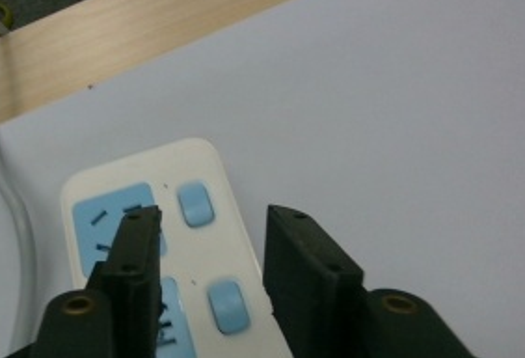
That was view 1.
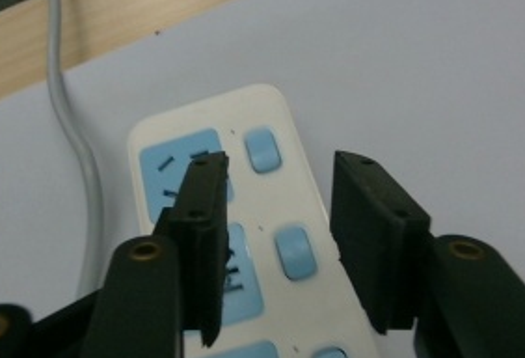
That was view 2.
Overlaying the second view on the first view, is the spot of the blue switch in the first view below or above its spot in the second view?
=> below
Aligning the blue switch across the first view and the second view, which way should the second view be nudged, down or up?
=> down
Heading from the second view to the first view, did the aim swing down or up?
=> up
